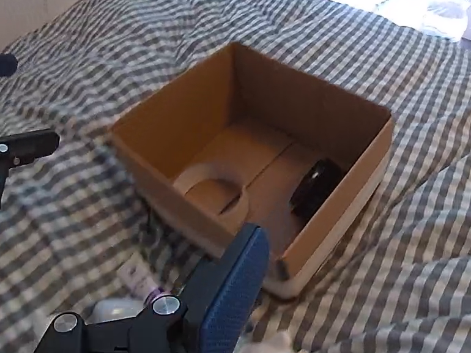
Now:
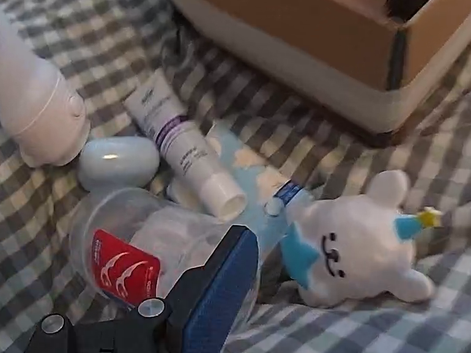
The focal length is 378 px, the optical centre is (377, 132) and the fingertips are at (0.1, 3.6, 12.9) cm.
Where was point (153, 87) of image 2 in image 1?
[136, 264]
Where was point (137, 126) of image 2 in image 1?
[129, 290]
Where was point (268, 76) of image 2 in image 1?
[213, 256]
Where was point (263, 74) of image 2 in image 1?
[209, 252]
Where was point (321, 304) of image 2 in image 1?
out of view
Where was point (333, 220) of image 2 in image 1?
out of view
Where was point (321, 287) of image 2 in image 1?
out of view
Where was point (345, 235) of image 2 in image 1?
out of view
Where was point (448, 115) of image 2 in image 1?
[335, 280]
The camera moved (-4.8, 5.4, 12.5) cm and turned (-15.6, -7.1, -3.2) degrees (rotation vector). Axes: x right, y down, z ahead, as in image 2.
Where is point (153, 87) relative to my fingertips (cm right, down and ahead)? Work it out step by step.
In image 1: (136, 264)
Lens distortion: too large to triangulate
Estimated depth ≈ 20.6 cm
Right of the camera ≈ -14.1 cm
Down from the camera ≈ -2.8 cm
Offset = (right, down, depth) - fingertips = (-14.1, -2.8, 20.6) - (0.1, 3.6, 12.9) = (-14.2, -6.4, 7.7) cm
Would the fingertips close on that exact spot? no
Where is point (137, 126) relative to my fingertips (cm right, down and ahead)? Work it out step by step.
In image 1: (129, 290)
Lens distortion: too large to triangulate
Estimated depth ≈ 20.1 cm
Right of the camera ≈ -14.9 cm
Down from the camera ≈ -0.3 cm
Offset = (right, down, depth) - fingertips = (-14.9, -0.3, 20.1) - (0.1, 3.6, 12.9) = (-15.0, -3.9, 7.2) cm
Would the fingertips close on that exact spot? no
